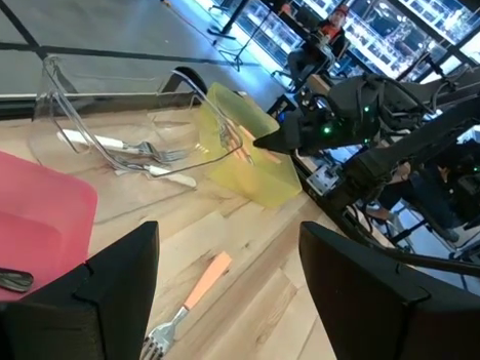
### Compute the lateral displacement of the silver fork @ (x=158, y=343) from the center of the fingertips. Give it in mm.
51mm left.

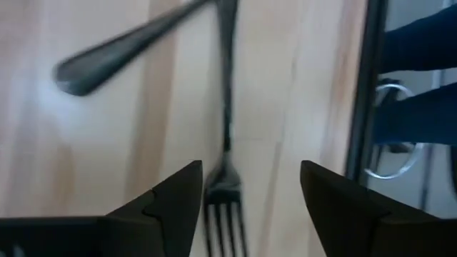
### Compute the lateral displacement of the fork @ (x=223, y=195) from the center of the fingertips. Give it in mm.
15mm left.

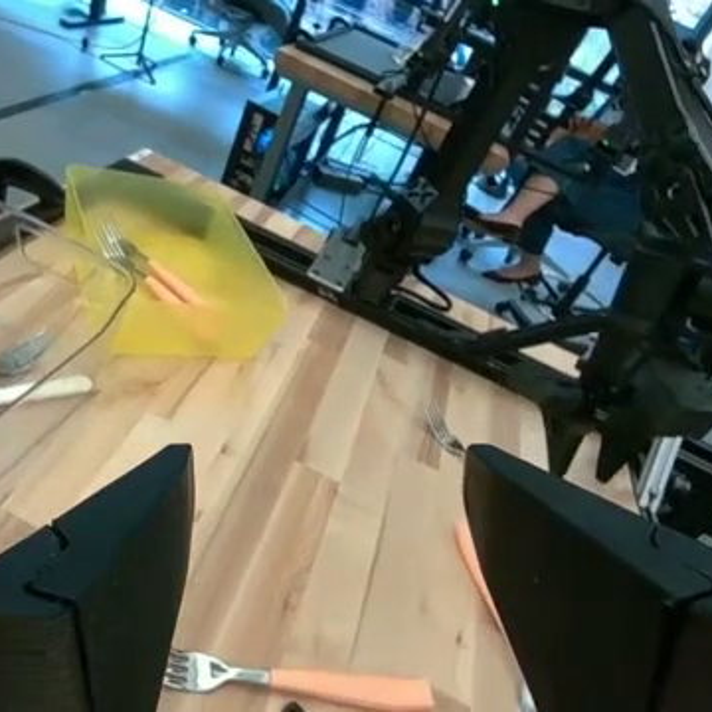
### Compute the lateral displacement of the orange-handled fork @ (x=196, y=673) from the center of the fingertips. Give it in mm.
56mm left.

